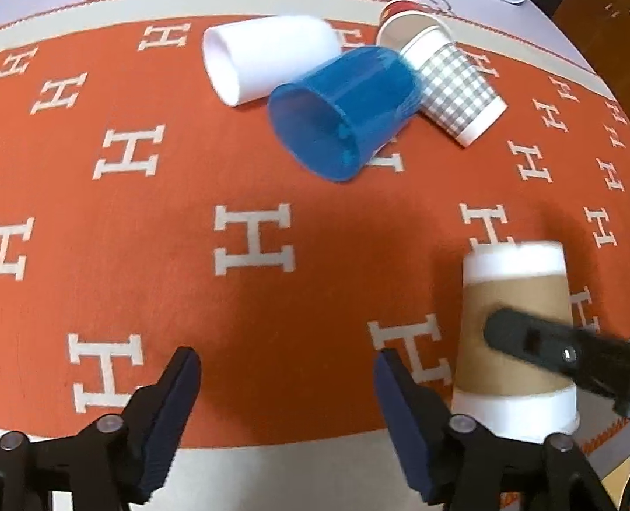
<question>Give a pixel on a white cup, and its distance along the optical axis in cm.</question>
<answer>265,56, 21.9 cm</answer>
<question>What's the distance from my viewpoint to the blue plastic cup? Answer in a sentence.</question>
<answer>The camera's distance to the blue plastic cup comes out to 19.3 cm.</answer>
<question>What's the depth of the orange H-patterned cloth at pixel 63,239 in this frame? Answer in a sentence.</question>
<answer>Along the camera's viewing axis, the orange H-patterned cloth at pixel 63,239 is 19.1 cm out.</answer>
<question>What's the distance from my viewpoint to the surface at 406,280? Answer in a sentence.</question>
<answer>The surface at 406,280 lies at roughly 22.6 cm from the camera.</answer>
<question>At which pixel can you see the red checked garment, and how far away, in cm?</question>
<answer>I can't spot any red checked garment.</answer>
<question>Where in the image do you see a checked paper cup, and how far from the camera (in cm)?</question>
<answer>448,85, 24.1 cm</answer>
